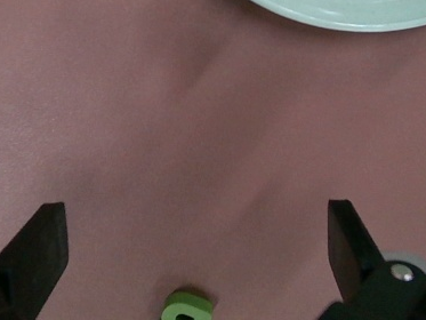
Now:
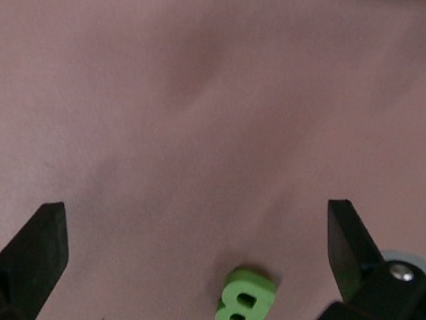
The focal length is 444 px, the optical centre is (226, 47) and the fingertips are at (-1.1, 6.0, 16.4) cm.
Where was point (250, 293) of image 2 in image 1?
[188, 313]
